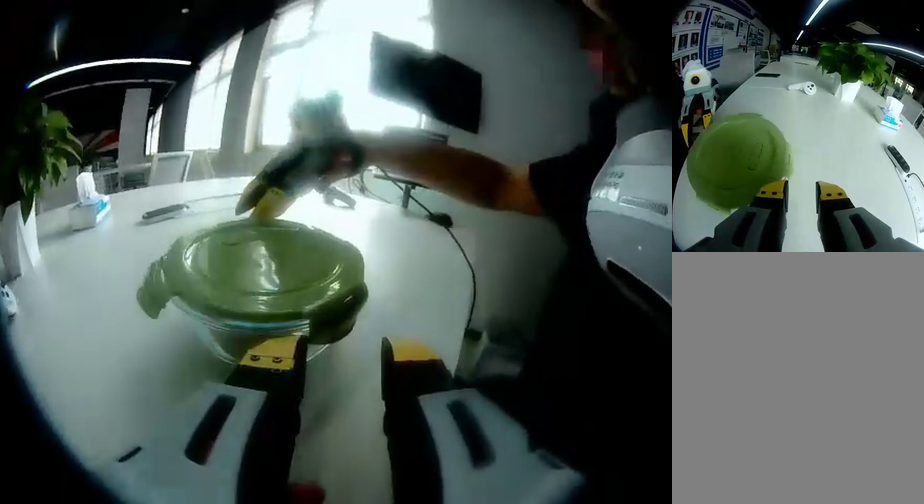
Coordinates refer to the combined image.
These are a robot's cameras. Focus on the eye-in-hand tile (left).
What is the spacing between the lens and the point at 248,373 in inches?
2.66

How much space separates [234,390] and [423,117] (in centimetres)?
124.1

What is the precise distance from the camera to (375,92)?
74.5 centimetres

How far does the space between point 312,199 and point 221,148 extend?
2.298m

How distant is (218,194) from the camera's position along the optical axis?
66.8 cm

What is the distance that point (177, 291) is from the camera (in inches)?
4.03

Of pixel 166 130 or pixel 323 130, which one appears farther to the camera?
pixel 166 130

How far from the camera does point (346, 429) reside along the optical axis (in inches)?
4.23

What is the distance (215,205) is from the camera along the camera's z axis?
1.776ft

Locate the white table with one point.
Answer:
(94, 348)

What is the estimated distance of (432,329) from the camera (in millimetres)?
217

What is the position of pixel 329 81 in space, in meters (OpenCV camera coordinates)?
(-0.107, -1.307, 1.456)

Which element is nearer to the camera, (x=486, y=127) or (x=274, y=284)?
(x=274, y=284)

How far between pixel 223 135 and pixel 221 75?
1.213m

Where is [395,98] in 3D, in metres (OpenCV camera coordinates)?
(0.220, -0.598, 0.770)

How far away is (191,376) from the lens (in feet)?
0.379

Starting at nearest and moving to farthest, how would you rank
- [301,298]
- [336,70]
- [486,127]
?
1. [301,298]
2. [486,127]
3. [336,70]

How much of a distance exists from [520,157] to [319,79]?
158.9 centimetres

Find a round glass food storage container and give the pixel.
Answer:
[236, 334]
